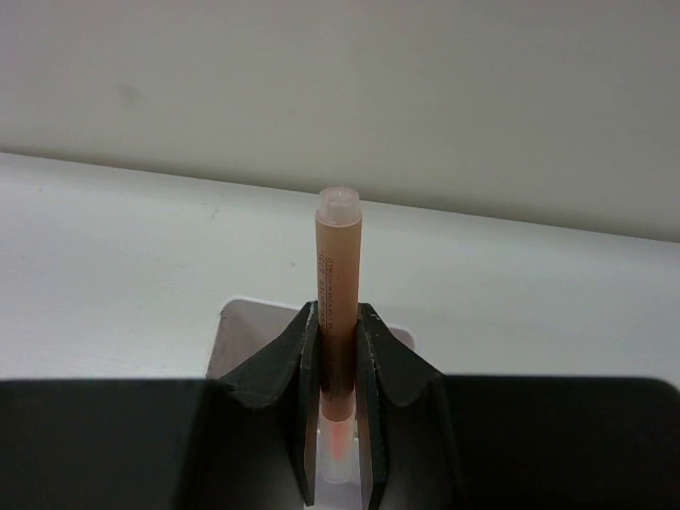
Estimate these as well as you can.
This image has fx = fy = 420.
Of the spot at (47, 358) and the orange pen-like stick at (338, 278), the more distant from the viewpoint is the spot at (47, 358).
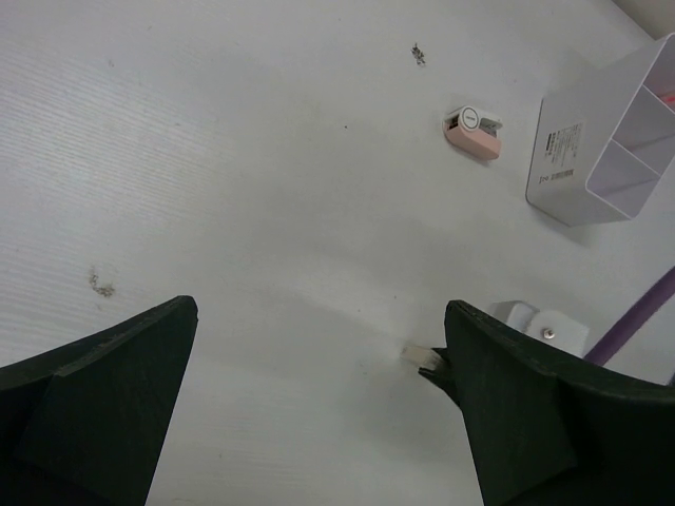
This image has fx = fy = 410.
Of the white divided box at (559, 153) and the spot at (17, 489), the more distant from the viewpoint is the white divided box at (559, 153).
